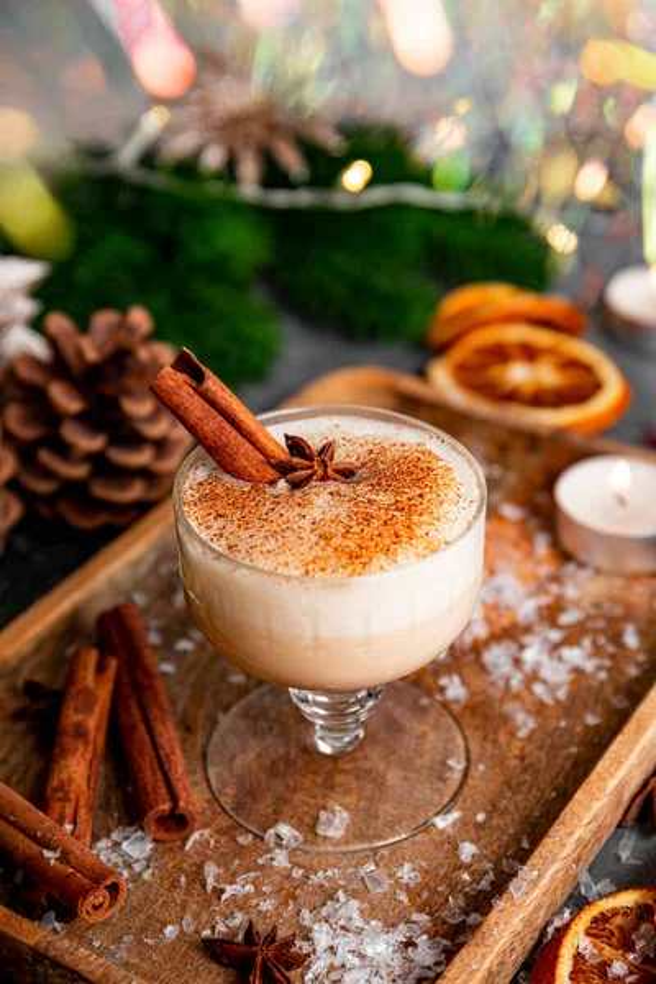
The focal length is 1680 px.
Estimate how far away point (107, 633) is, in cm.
51.0
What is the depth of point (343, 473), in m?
0.451
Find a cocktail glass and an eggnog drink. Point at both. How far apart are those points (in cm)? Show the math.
Cocktail glass: pixel (335, 678), depth ≈ 43.4 cm
Eggnog drink: pixel (335, 555), depth ≈ 41.9 cm
Gap across the image ≈ 3.2 cm
Depth gap = 43.4 − 41.9 = 1.5 cm
Total distance = √(gap across the image² + depth gap²) = √(3.2² + 1.5²) = 3.5 cm
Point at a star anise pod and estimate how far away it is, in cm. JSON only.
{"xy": [315, 463], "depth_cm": 44.9}
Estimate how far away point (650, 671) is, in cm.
51.2
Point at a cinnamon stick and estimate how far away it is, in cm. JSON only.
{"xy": [148, 728], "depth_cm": 47.8}
